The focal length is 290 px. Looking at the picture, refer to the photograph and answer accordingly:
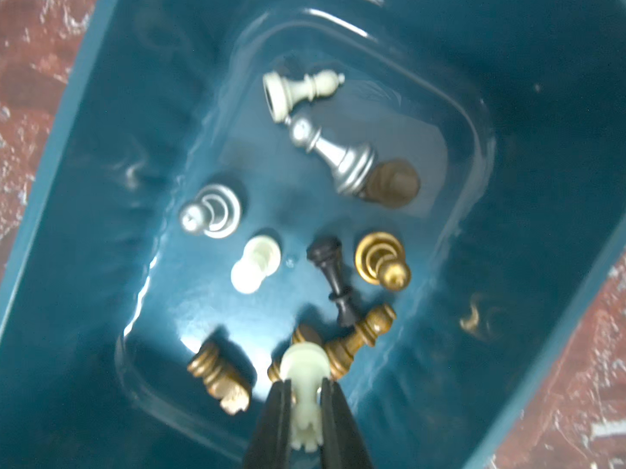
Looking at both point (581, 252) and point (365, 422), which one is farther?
point (365, 422)

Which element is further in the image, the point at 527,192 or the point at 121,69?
the point at 527,192

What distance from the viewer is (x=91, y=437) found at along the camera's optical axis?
136 mm

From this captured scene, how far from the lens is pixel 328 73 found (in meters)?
0.13

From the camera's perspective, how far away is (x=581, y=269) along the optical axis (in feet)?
0.30

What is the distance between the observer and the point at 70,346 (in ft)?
0.42

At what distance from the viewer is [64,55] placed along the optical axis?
0.467ft

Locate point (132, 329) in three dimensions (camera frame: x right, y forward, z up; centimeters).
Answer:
(-10.1, 15.9, -5.0)

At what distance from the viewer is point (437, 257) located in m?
0.15

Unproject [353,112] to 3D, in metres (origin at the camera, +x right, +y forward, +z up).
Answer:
(0.019, 0.141, 0.056)

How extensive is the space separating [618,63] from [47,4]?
0.776 feet

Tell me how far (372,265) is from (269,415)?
0.08 metres

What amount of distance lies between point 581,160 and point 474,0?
6.3 cm

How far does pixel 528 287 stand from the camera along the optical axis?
0.347 ft

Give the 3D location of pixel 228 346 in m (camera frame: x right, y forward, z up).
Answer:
(-0.048, 0.161, -0.058)

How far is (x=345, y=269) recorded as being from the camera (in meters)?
0.15

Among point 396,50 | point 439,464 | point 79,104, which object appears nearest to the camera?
point 79,104

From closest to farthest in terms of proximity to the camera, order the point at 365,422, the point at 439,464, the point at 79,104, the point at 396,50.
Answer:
the point at 79,104, the point at 439,464, the point at 396,50, the point at 365,422

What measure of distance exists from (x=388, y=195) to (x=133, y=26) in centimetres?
9.6

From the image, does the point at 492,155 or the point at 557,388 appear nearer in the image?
the point at 492,155

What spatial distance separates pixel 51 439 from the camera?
12.3 centimetres

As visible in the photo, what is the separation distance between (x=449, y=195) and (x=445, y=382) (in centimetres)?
8.0

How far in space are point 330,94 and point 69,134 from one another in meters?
0.10
